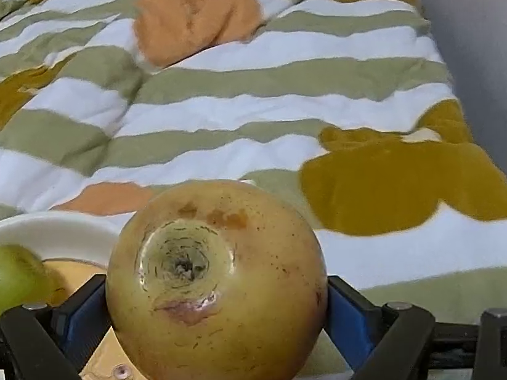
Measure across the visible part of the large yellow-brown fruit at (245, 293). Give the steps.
Actual size ≈ 5.7 cm
Endpoints: (106, 293), (326, 293)
Size in pixels = 326 − 106 = 220 px
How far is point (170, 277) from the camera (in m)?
0.109
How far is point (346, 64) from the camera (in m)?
0.644
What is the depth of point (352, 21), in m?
0.712
